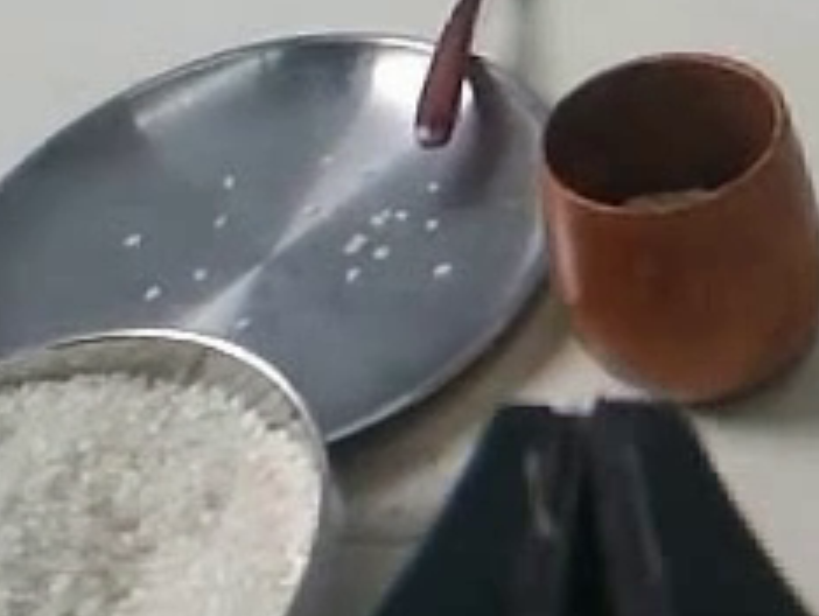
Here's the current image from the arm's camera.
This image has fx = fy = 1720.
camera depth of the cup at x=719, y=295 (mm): 429
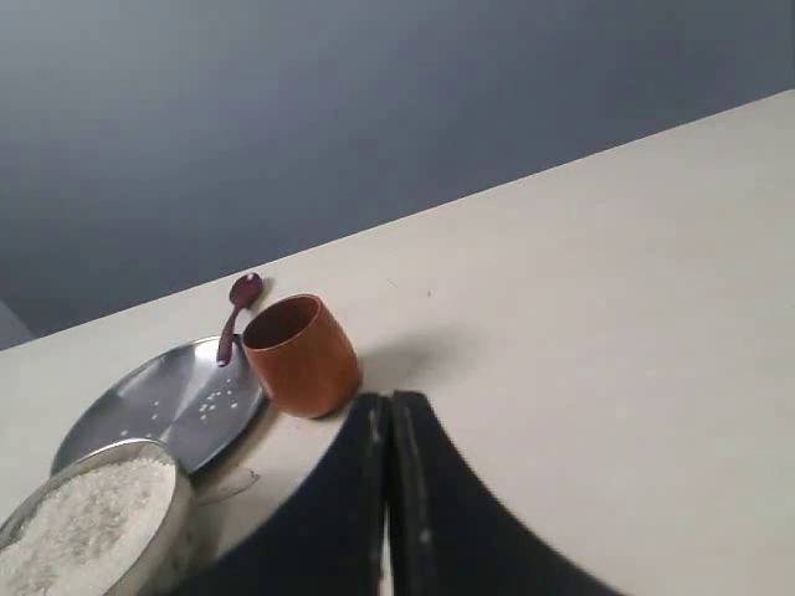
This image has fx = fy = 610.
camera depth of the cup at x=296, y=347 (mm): 424
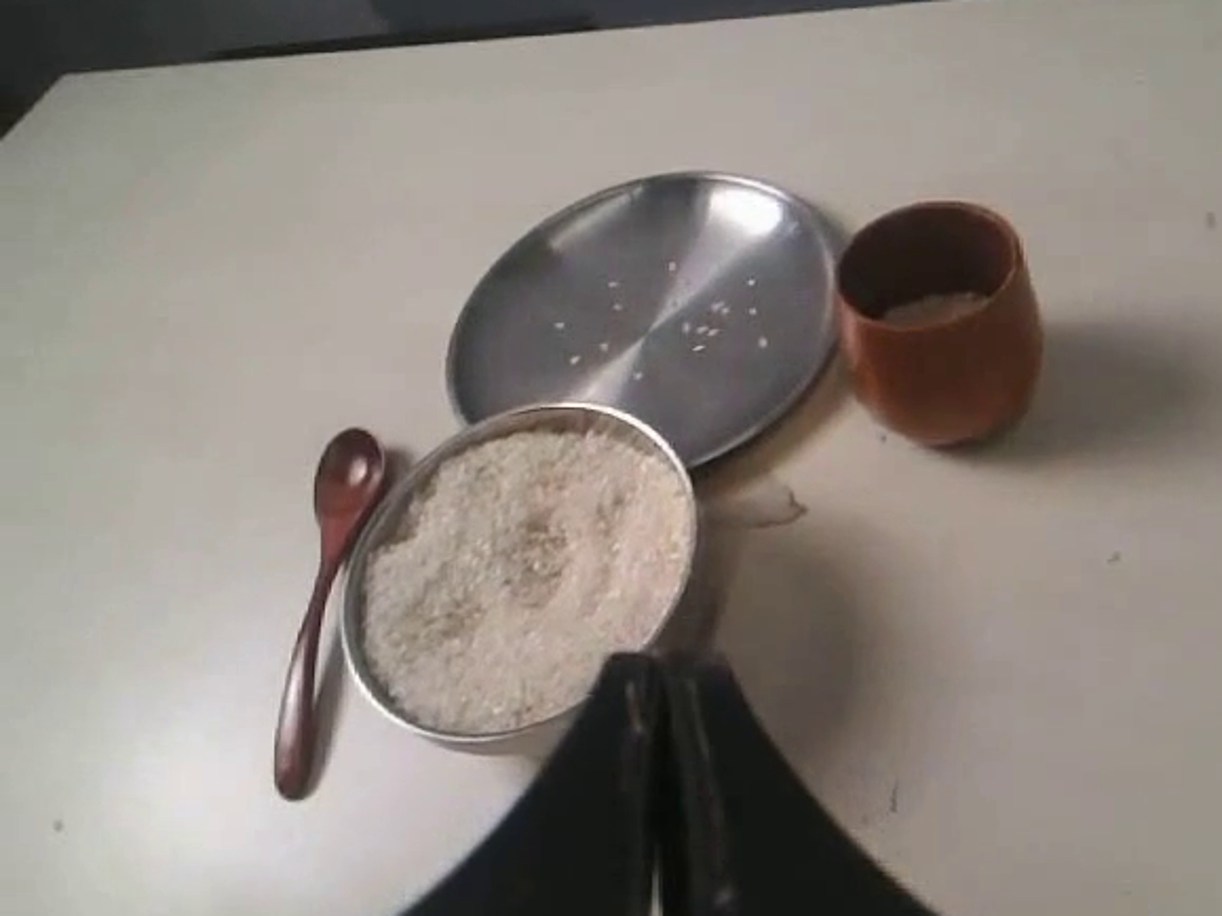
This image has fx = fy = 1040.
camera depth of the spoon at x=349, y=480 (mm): 498
